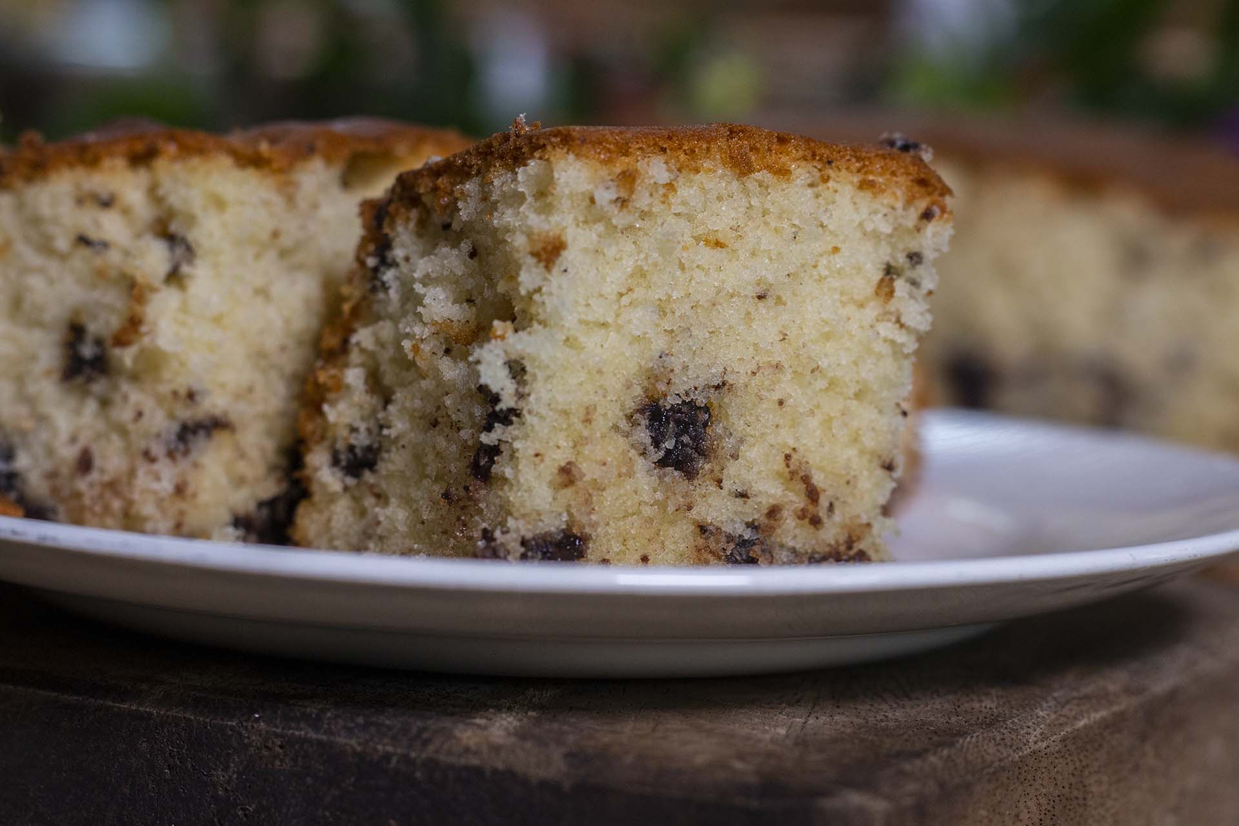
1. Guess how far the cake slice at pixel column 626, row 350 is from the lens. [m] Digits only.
0.209
